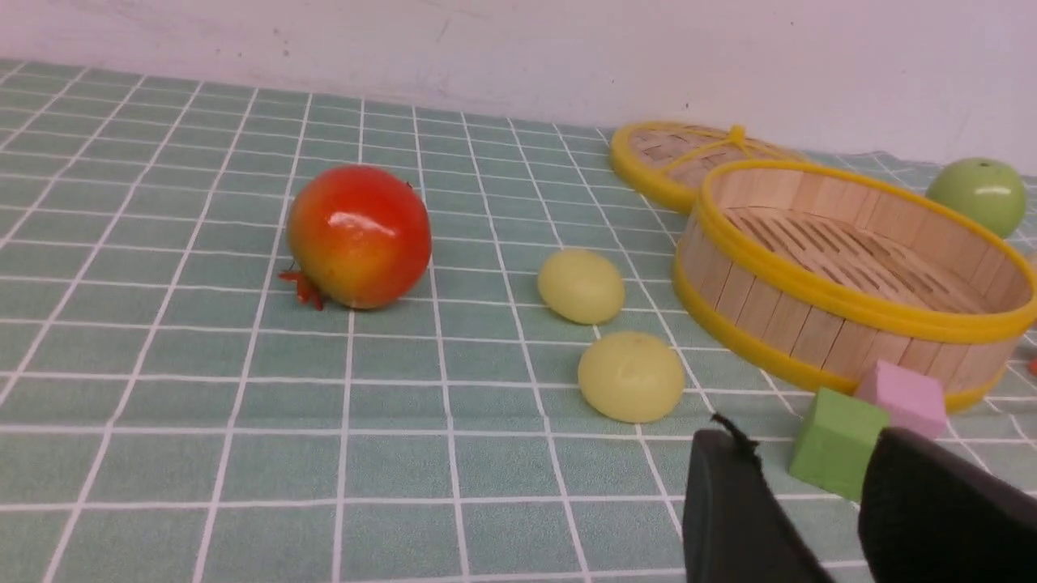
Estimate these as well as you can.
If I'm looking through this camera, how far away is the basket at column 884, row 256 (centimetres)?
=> Maybe 55.4 cm.
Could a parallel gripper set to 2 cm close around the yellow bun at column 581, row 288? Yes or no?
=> No.
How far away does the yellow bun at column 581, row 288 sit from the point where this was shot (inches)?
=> Its depth is about 17.4 in.
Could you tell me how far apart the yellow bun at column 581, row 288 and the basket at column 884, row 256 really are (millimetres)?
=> 263 mm or so.
